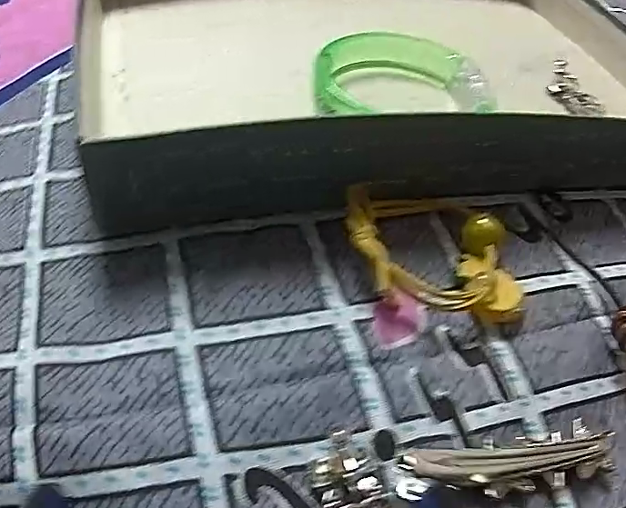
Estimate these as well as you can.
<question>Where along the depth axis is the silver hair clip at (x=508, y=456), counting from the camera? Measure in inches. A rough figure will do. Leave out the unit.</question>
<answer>5</answer>
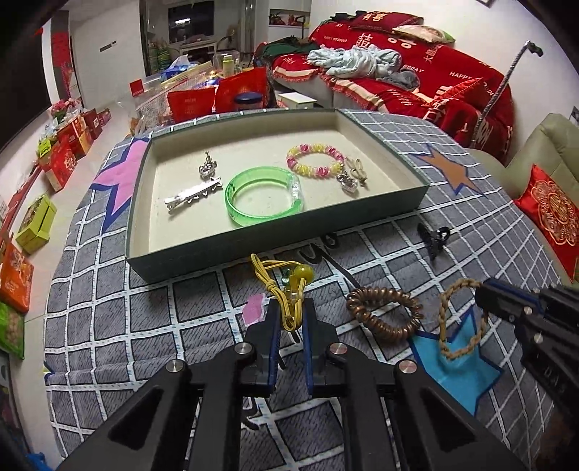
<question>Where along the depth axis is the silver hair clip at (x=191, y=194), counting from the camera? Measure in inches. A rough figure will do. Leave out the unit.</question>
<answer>8</answer>
